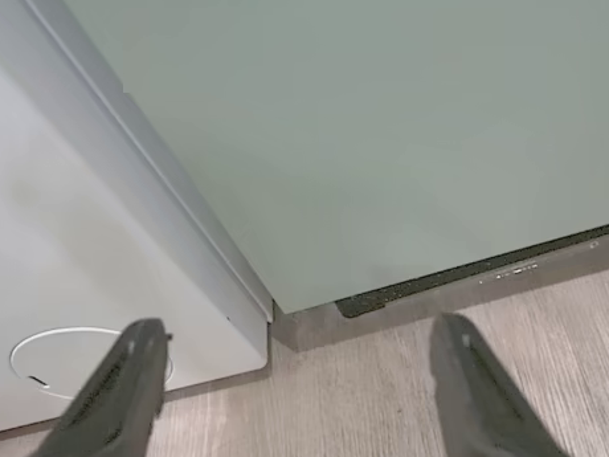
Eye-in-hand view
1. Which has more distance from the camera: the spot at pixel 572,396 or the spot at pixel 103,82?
the spot at pixel 572,396
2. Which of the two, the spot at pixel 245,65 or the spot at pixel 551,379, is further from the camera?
the spot at pixel 551,379
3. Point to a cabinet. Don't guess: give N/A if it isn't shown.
506,17
